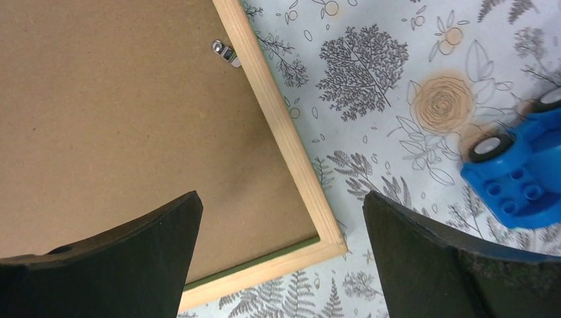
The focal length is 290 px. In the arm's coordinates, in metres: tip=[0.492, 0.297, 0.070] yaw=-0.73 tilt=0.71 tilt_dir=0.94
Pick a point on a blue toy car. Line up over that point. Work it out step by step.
Blue toy car: at (511, 172)
Where the gripper would land: (288, 176)
Error right in the image ≈ 0.139 m
Error up in the image ≈ 0.006 m
Image right, in the arm's axes = (cos(yaw), sin(yaw)) = (cos(-0.73), sin(-0.73)) = (0.745, -0.667)
Image up, in the arm's axes = (-sin(yaw), cos(yaw)) = (0.667, 0.745)
Move = error right × image right + error up × image up = 0.139 × (0.745, -0.667) + 0.006 × (0.667, 0.745) = (0.108, -0.088) m
Target = tip + move = (0.492, 0.297) + (0.108, -0.088) = (0.600, 0.209) m
Distance to move = √(0.108² + (-0.088)²) = 0.139 m
Lined up to begin with (within 0.02 m)? 0.139 ≥ 0.02, so no
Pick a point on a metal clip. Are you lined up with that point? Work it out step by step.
Metal clip: at (225, 51)
Where the gripper would land: (288, 176)
Error right in the image ≈ -0.041 m
Error up in the image ≈ 0.083 m
Image right, in the arm's axes = (cos(yaw), sin(yaw)) = (cos(-0.73), sin(-0.73)) = (0.745, -0.667)
Image up, in the arm's axes = (-sin(yaw), cos(yaw)) = (0.667, 0.745)
Move = error right × image right + error up × image up = -0.041 × (0.745, -0.667) + 0.083 × (0.667, 0.745) = (0.025, 0.089) m
Target = tip + move = (0.492, 0.297) + (0.025, 0.089) = (0.517, 0.386) m
Distance to move = √(0.025² + 0.089²) = 0.092 m
Lined up (within 0.02 m)? 0.092 ≥ 0.02, so no
